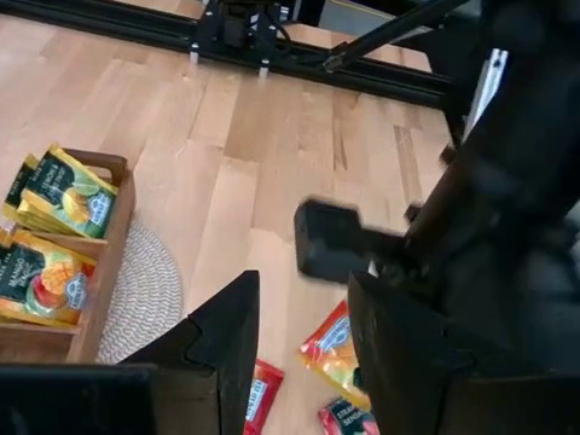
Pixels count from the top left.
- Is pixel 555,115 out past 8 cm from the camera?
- Yes.
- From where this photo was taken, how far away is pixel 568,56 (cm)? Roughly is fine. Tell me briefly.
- Approximately 16 cm.
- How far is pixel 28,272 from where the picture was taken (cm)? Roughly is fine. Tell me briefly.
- About 28 cm.
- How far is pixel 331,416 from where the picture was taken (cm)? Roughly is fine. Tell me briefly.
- About 32 cm.
